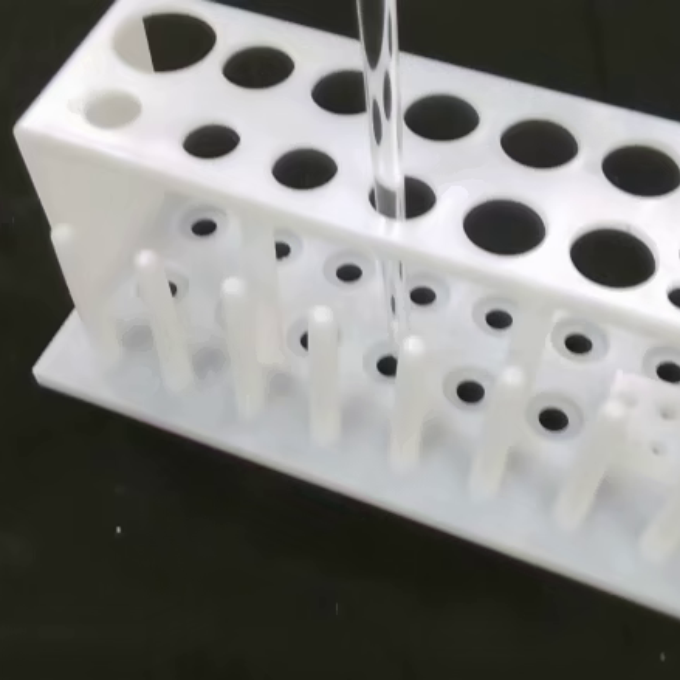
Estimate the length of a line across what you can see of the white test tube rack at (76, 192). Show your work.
Actual span ≈ 13.3 cm
Opposite edges: (341, 493), (494, 76)
Span in the image = √((494 − 341)² + (493 − 76)²) = 444 px
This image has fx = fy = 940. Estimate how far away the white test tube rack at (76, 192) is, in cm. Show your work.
Depth = focal length × actual span / span in the image = 940 × 13.3 / 444 = 28.2 cm
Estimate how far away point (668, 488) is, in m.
0.287
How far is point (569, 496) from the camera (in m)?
0.273
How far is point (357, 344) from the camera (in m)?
0.326
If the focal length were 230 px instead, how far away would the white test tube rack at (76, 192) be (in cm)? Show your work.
Depth = focal length × actual span / span in the image = 230 × 13.3 / 444 = 6.9 cm
